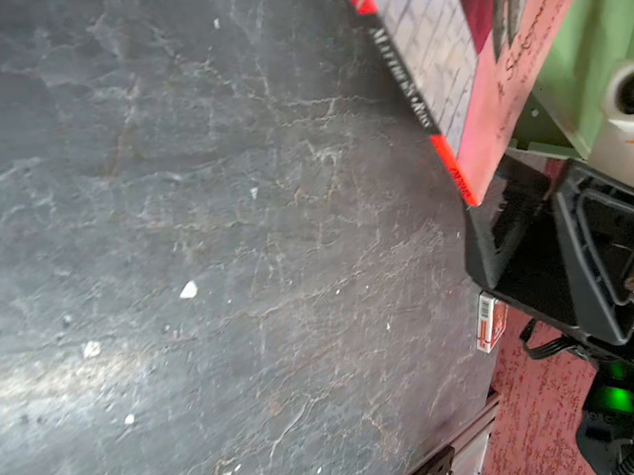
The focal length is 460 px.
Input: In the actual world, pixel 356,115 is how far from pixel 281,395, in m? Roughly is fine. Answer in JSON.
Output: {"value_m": 0.19}
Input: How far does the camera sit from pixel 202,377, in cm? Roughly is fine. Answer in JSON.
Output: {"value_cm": 27}
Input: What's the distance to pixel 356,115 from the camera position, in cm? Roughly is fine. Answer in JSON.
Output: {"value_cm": 31}
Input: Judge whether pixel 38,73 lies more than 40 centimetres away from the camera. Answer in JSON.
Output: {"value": false}
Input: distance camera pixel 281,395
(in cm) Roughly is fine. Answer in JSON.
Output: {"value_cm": 33}
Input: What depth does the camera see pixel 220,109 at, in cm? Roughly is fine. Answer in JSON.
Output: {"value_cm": 24}
